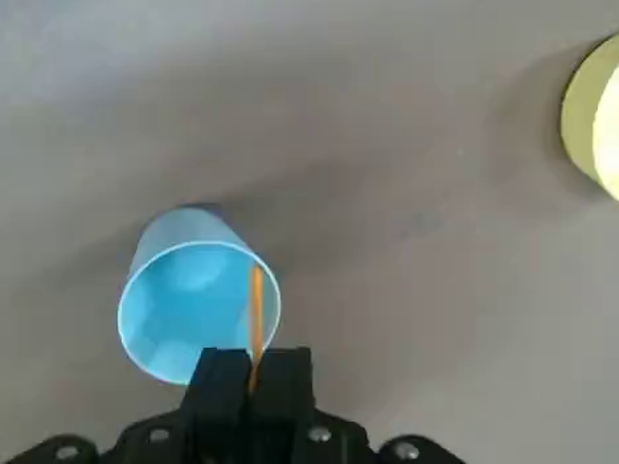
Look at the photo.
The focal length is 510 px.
Query: Compute the depth difference, the spot at (323, 255) minus the spot at (175, 20).
Result: The difference in camera distance, the spot at (323, 255) minus the spot at (175, 20), is 7.2 centimetres.
Query: Compute the depth difference, the spot at (199, 274) minus the spot at (146, 48).
Result: The difference in camera distance, the spot at (199, 274) minus the spot at (146, 48), is 4.8 centimetres.
Query: Compute the depth difference, the spot at (39, 185) minus the spot at (237, 395).
Result: The difference in camera distance, the spot at (39, 185) minus the spot at (237, 395), is 16.0 centimetres.
